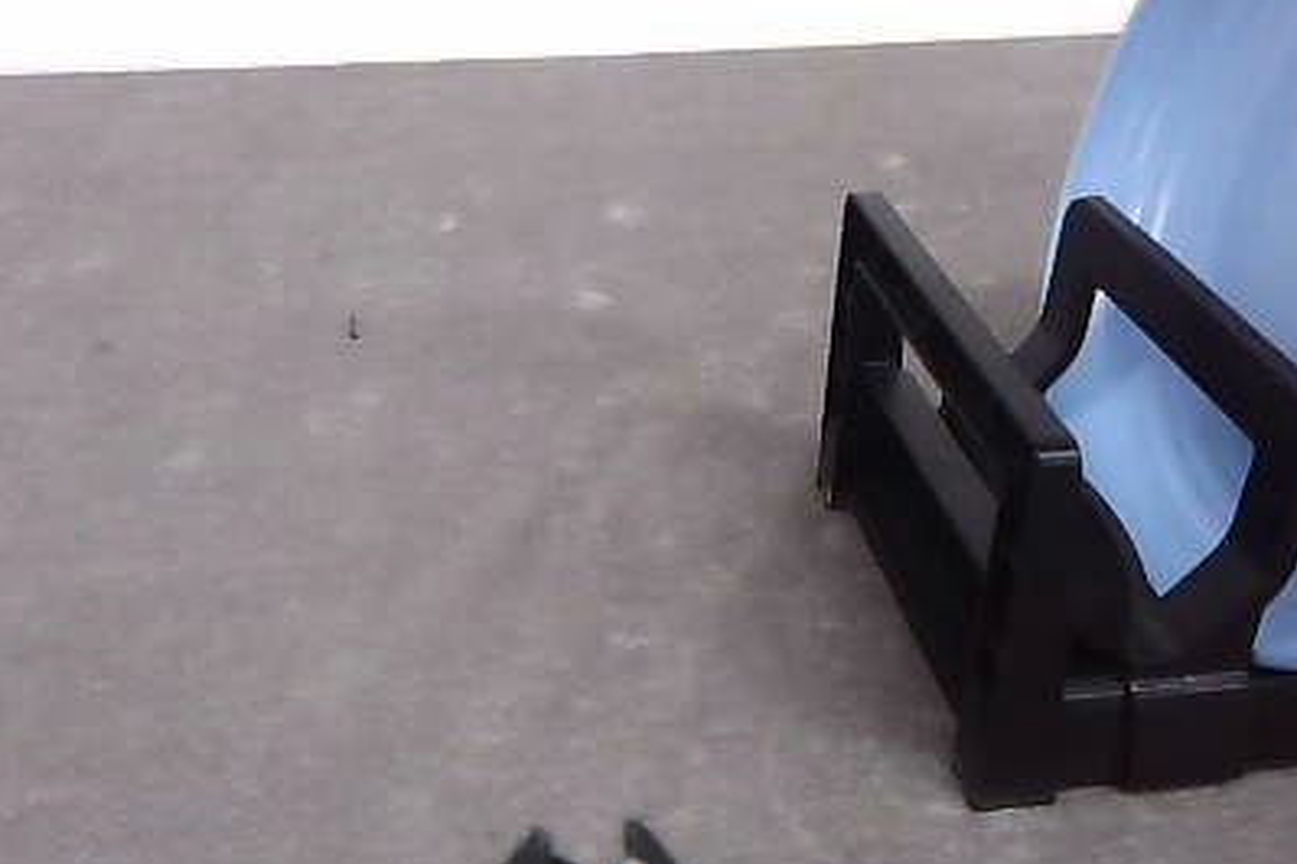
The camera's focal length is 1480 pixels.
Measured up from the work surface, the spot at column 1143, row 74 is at 0.089 meters.
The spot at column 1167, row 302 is 0.072 meters above the work surface.
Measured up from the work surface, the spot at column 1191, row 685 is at 0.021 meters.
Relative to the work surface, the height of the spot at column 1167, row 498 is 0.020 meters.
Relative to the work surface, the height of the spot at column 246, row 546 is 0.000 meters.
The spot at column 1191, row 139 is 0.078 meters above the work surface.
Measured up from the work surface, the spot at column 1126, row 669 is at 0.023 meters.
